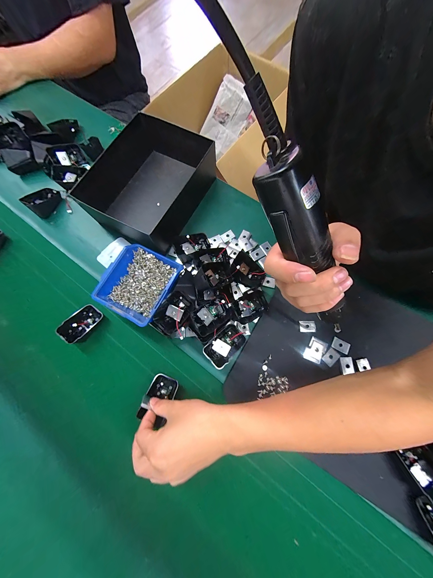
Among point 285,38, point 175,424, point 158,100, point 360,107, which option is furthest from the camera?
point 285,38

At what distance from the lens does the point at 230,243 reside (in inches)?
15.68

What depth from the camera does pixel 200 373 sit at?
351mm

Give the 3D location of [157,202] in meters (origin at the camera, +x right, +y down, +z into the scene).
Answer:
(-0.133, -0.196, 0.433)

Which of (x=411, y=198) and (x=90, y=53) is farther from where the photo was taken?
(x=90, y=53)

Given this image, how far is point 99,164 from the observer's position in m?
0.369

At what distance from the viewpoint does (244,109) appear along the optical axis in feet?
2.906

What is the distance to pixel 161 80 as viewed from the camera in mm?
1632

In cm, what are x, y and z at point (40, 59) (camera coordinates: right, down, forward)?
(-47.5, -61.8, 51.6)

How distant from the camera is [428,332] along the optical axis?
339 millimetres

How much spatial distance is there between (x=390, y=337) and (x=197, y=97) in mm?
1120

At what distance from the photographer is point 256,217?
417 millimetres

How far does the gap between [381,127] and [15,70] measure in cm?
90.1

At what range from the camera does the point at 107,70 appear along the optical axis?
2.060ft

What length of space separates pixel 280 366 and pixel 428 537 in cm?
27.6

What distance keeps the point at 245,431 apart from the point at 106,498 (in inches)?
13.89

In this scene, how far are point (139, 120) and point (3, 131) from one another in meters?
0.330

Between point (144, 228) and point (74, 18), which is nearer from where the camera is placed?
point (144, 228)

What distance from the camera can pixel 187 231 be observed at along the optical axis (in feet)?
1.334

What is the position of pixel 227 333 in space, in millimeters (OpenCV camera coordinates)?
(19, 78, 336)

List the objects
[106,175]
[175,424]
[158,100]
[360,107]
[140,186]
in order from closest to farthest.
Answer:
[360,107] → [175,424] → [106,175] → [140,186] → [158,100]

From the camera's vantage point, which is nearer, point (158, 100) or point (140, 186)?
point (140, 186)

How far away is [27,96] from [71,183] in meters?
0.399
